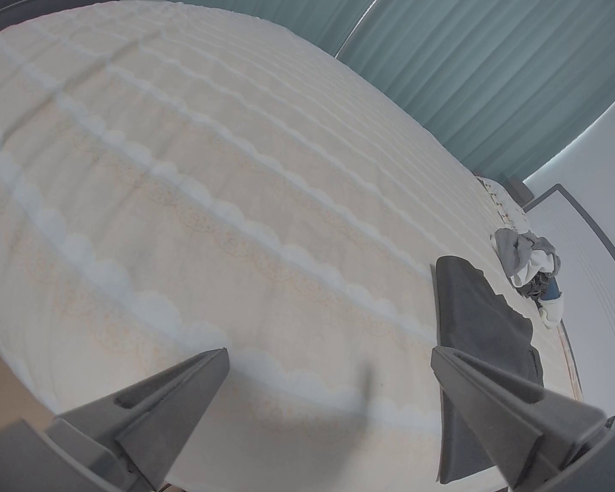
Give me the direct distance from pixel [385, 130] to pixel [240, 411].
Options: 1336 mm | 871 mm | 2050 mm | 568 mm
568 mm
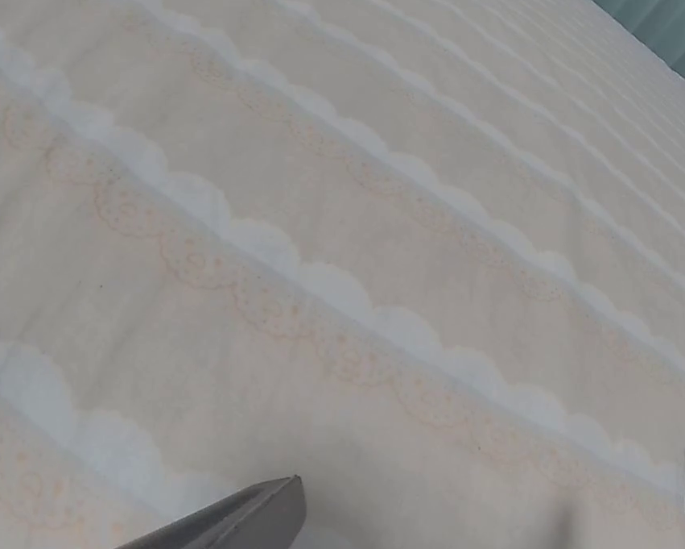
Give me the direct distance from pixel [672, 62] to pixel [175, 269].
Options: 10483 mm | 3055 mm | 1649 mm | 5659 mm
1649 mm
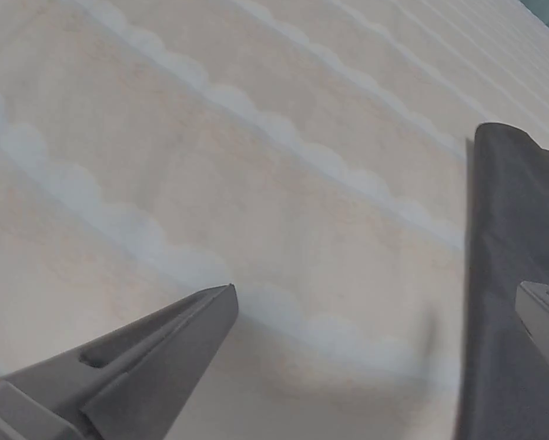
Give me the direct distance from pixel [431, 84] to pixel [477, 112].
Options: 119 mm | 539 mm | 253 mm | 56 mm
56 mm
